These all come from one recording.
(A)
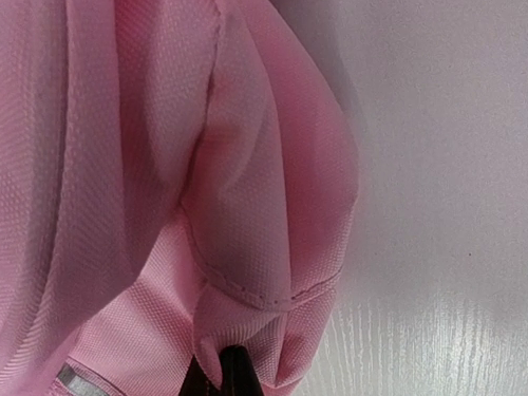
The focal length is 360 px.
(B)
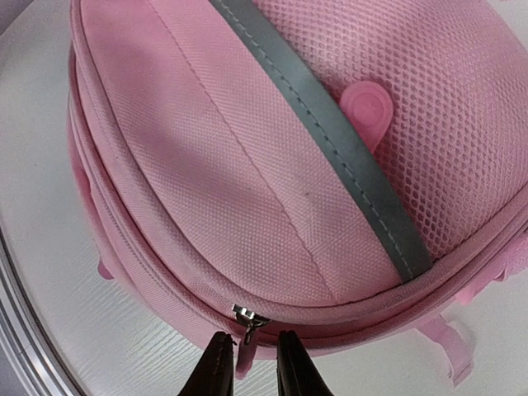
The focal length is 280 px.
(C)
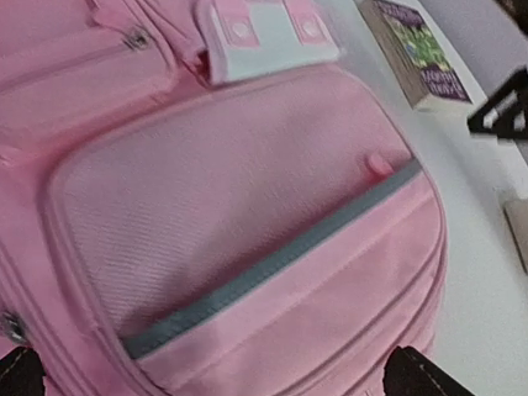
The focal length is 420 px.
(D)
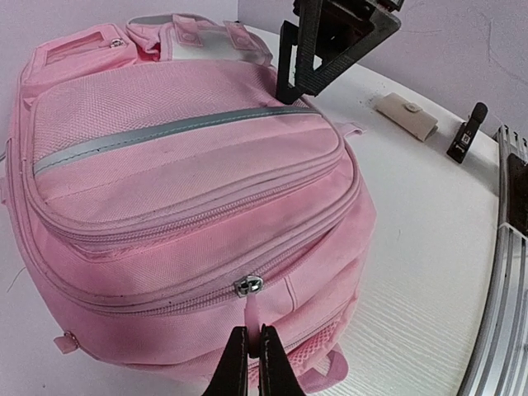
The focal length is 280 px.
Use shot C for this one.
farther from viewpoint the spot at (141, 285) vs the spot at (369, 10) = the spot at (369, 10)
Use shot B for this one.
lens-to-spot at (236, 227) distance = 0.077 m
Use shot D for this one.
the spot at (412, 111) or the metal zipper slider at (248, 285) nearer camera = the metal zipper slider at (248, 285)
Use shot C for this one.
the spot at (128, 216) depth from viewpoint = 0.161 m
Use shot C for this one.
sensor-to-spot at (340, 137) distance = 0.231 m
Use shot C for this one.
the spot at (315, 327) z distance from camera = 0.180 m
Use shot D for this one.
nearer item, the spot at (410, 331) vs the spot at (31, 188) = the spot at (31, 188)
